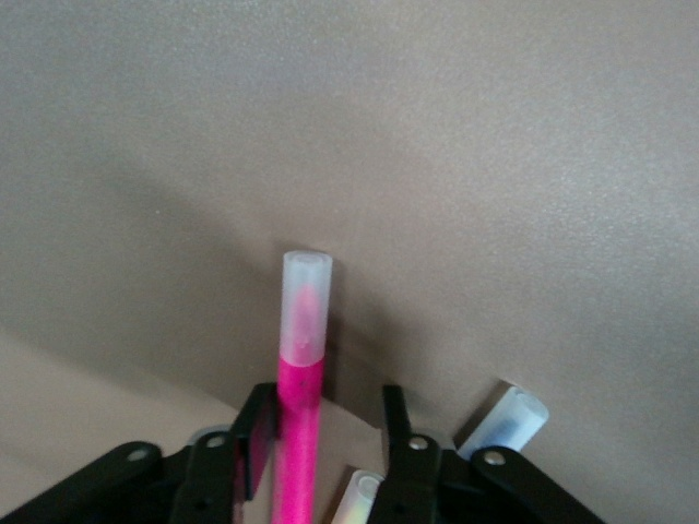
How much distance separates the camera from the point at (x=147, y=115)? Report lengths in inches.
5.1
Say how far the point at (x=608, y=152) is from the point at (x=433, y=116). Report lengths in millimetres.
52
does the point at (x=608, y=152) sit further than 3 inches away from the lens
yep
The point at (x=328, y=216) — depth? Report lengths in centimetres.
13.4
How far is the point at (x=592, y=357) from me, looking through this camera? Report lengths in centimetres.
14.1
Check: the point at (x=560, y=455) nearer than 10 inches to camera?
yep
